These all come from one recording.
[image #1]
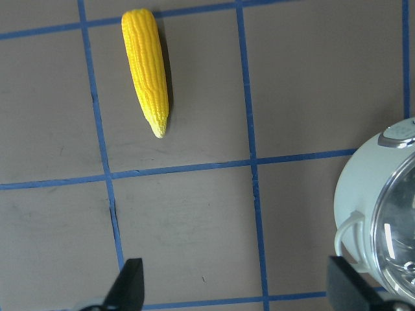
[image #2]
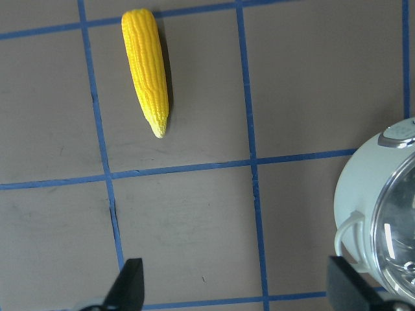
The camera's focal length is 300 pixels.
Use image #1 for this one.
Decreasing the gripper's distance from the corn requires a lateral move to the left.
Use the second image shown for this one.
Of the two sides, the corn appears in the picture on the left.
